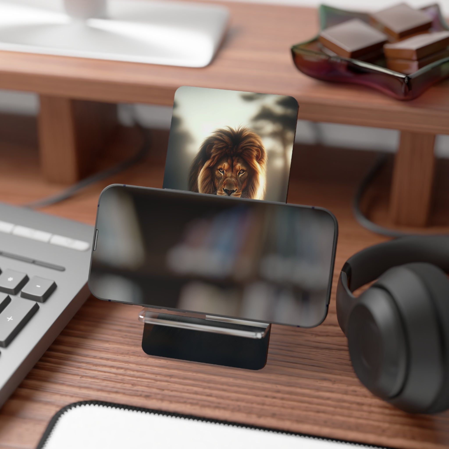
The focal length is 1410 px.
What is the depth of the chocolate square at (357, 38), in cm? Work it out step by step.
Edges: (319, 35), (387, 39)
Actual size: about 4.7 cm
Apparent size = sqrt((387 - 319)^2 + (39 - 35)^2) = 68 px
Distance = focal length * actual size / apparent size = 1410 * 4.7 / 68 = 97.5 cm
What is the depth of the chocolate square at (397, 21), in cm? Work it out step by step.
Edges: (370, 14), (431, 23)
Actual size: about 4.4 cm
Apparent size = sqrt((431 - 370)^2 + (23 - 14)^2) = 62 px
Distance = focal length * actual size / apparent size = 1410 * 4.4 / 62 = 100.1 cm
